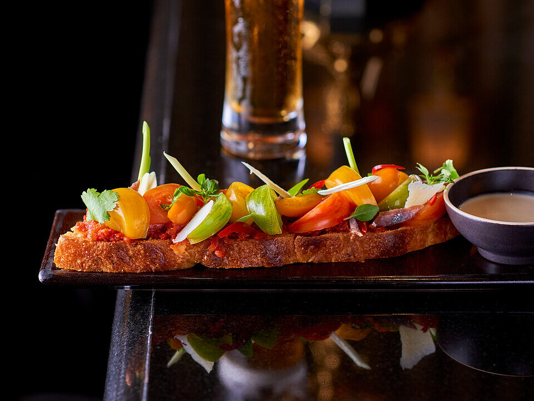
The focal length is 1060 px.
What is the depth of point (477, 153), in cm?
83.4
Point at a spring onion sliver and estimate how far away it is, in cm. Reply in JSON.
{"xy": [145, 151], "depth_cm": 66.5}
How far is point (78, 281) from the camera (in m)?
0.612
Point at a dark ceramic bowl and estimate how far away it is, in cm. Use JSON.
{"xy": [513, 232], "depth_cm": 60.4}
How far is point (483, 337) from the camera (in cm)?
59.7
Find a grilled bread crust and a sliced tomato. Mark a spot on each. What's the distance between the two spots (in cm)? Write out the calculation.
Grilled bread crust: at (246, 250), depth ≈ 62.1 cm
Sliced tomato: at (323, 214), depth ≈ 62.5 cm
Gap in the image plane ≈ 5.0 cm
Depth gap = 62.5 - 62.1 = 0.4 cm
Straight-line distance = √(gap in the image plane² + depth gap²) = √(5.0² + 0.4²) = 5.0 cm
